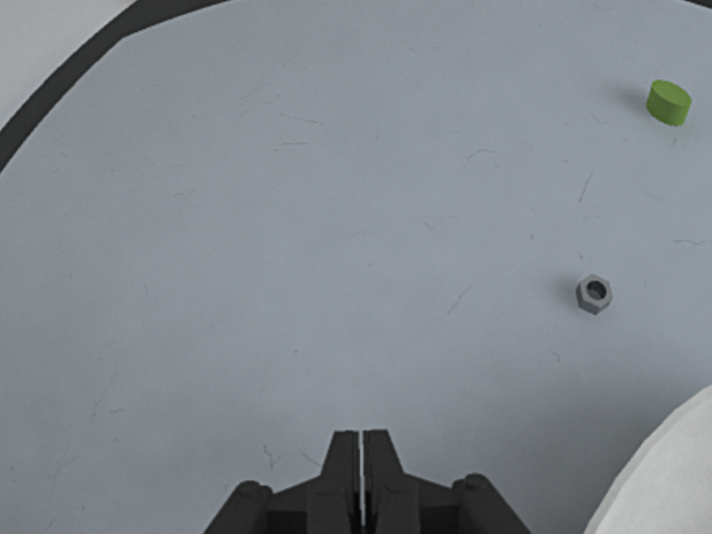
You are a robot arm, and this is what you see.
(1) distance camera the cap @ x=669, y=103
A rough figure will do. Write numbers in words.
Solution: Eighteen centimetres.
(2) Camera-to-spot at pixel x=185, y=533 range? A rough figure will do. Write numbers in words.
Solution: Twelve centimetres.
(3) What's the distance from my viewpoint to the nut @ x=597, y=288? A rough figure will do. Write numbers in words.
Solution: Fourteen centimetres.
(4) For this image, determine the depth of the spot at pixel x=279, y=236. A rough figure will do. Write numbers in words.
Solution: Nineteen centimetres.
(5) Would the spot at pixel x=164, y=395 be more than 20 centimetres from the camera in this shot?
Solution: No.
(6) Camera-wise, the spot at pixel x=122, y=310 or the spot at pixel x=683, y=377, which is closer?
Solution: The spot at pixel x=683, y=377.
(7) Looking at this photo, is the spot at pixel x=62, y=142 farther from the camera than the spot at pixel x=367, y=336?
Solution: Yes.
